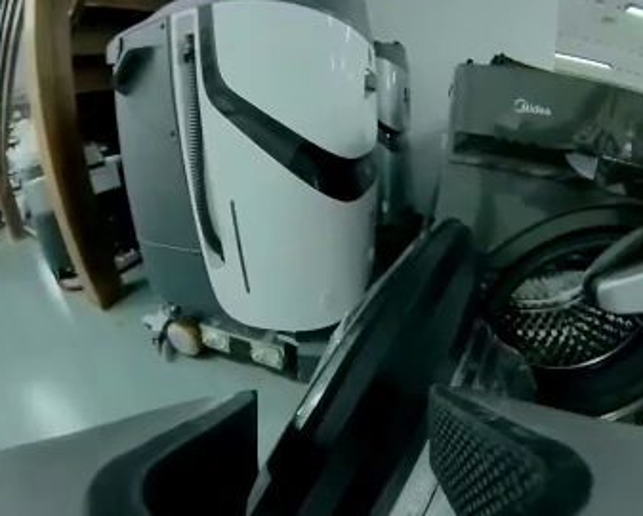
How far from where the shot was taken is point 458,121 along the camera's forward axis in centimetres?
34.1

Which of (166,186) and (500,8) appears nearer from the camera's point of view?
(166,186)

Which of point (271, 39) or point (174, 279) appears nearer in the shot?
point (271, 39)

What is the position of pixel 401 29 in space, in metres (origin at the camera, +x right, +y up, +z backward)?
(0.465, 1.383, -1.426)

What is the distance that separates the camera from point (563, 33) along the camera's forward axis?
1.067m

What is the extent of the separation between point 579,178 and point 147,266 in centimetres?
107.0

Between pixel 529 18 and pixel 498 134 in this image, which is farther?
pixel 529 18

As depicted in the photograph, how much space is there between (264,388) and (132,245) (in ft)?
4.157

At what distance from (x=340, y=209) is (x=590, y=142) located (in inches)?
18.82

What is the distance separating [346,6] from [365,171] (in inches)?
15.48

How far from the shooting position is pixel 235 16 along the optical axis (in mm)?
460

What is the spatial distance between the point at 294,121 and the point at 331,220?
224mm

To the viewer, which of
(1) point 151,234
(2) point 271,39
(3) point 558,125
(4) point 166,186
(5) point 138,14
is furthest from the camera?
(5) point 138,14

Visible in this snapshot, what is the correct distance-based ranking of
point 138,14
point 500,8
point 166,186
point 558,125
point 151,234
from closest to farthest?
1. point 558,125
2. point 166,186
3. point 151,234
4. point 138,14
5. point 500,8

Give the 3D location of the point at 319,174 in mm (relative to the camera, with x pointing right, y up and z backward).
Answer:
(-5, 174, -591)

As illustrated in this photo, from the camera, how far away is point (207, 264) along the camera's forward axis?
28.87 inches

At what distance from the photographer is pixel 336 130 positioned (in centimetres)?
58.3

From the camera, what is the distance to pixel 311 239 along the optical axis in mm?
649

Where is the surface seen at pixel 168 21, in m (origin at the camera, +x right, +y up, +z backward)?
(-0.346, 0.515, -0.492)

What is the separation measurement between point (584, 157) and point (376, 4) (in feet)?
5.971

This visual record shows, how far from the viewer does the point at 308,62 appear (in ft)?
1.655

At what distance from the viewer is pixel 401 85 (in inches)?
47.95

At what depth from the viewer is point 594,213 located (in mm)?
288
